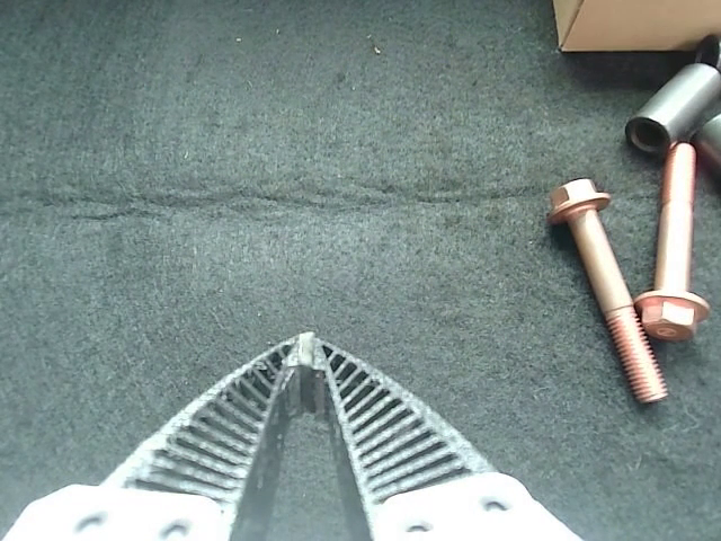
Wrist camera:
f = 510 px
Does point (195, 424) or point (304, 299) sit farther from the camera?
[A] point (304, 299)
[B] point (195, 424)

A

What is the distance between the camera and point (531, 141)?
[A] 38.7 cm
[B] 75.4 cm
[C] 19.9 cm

C

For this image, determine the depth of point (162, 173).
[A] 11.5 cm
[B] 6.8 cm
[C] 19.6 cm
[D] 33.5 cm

C

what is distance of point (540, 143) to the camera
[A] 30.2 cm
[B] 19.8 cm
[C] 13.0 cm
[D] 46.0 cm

B

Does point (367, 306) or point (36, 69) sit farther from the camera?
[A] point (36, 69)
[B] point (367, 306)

A

